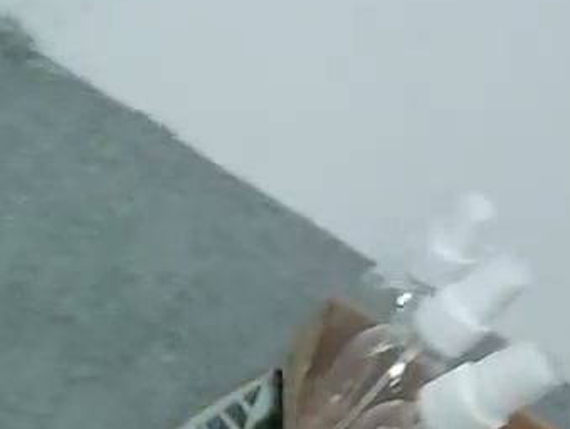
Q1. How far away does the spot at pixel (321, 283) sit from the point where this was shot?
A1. 504 mm

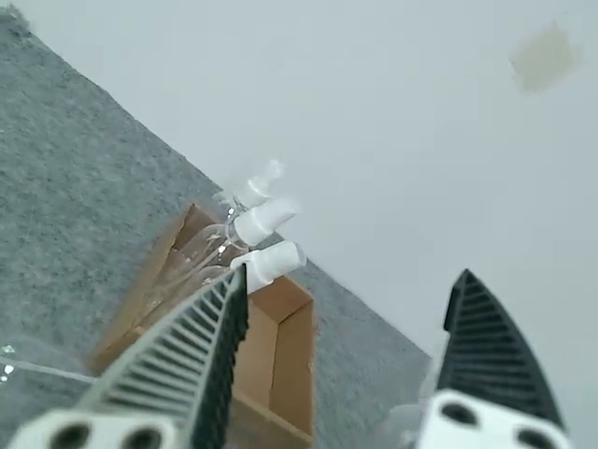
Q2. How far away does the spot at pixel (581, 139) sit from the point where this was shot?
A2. 467 mm

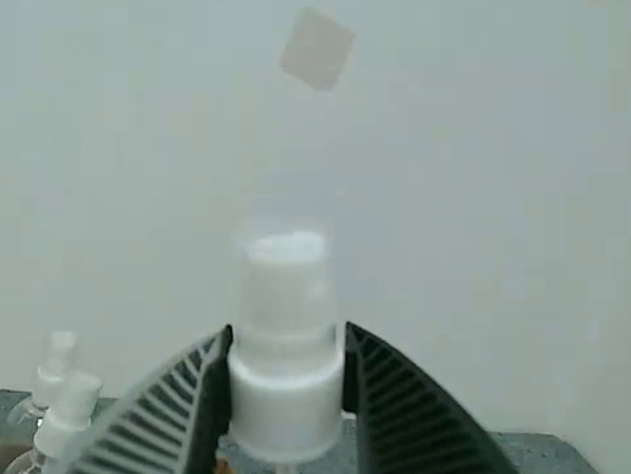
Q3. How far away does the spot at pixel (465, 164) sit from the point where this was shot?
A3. 644 mm

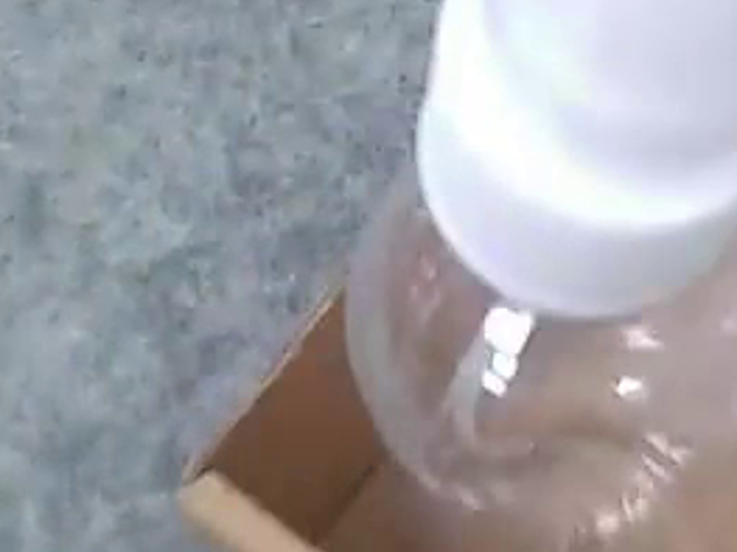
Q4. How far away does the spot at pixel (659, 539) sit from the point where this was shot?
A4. 192 mm

